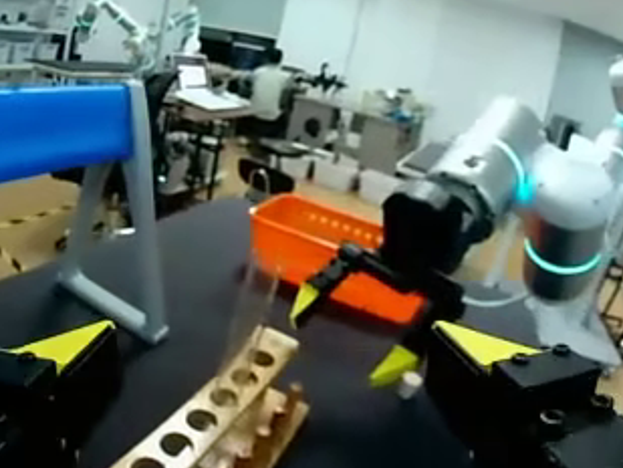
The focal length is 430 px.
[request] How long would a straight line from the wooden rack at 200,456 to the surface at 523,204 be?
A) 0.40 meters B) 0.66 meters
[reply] A) 0.40 meters
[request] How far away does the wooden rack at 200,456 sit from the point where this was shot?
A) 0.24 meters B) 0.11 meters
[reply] A) 0.24 meters
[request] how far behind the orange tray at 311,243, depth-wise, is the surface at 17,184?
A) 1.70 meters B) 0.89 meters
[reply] A) 1.70 meters
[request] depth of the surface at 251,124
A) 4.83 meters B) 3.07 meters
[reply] A) 4.83 meters
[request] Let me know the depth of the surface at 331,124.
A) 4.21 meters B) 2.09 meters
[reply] A) 4.21 meters
